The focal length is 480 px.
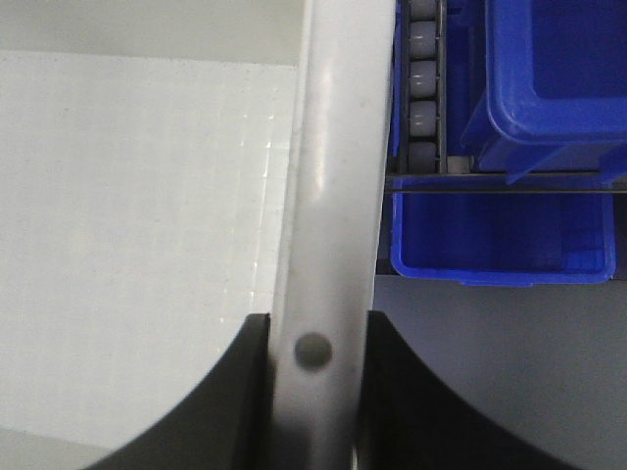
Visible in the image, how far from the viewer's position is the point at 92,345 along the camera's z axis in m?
0.31

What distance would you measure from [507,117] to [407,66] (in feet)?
0.66

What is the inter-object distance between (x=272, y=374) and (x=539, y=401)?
1.12m

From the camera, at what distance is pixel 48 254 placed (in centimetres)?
31.7

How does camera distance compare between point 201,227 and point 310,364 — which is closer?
point 310,364

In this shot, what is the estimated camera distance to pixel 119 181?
309 millimetres

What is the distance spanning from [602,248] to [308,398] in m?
0.87

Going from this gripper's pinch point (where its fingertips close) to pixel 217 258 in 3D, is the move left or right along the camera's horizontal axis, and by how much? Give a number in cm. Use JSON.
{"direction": "left", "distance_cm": 6.0}

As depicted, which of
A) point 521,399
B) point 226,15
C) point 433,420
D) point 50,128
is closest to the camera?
point 433,420

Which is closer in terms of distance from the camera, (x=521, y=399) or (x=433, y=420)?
(x=433, y=420)

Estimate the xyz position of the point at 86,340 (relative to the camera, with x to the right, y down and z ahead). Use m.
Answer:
(-0.142, 0.076, 0.307)

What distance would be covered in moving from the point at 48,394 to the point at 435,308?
78.9 centimetres

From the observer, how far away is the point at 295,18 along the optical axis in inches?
11.66

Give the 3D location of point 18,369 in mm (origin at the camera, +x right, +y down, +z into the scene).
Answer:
(-190, 97, 316)

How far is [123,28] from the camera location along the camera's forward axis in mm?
320

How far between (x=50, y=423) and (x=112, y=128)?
0.671 feet

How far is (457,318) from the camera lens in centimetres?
98.7

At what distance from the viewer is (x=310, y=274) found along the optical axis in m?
0.09

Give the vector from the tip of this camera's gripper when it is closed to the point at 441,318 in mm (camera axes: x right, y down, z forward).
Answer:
(260, 172, 865)

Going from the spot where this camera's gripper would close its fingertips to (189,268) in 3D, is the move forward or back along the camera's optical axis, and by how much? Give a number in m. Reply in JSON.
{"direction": "forward", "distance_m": 0.179}

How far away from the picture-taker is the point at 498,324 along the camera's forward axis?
100.3 centimetres

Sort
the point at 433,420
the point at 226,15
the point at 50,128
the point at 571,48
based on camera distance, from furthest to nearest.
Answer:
1. the point at 571,48
2. the point at 50,128
3. the point at 226,15
4. the point at 433,420

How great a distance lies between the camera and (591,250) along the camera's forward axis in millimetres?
858

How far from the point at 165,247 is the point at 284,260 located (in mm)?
230

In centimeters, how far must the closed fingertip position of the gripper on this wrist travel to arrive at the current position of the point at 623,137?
18.8

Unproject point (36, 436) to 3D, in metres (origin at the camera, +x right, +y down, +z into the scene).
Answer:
(-0.190, 0.150, 0.337)

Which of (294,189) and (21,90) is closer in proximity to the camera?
(294,189)
